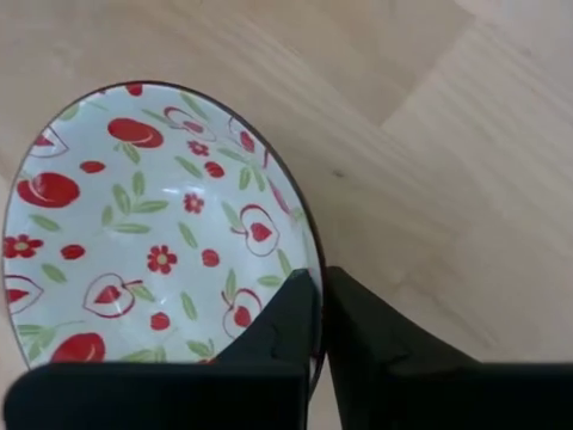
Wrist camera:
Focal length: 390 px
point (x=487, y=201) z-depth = 13.4 cm
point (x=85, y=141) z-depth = 12.7 cm
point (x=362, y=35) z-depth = 14.5 cm
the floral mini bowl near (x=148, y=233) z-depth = 14.8 cm
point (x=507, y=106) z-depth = 13.0 cm
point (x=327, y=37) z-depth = 14.9 cm
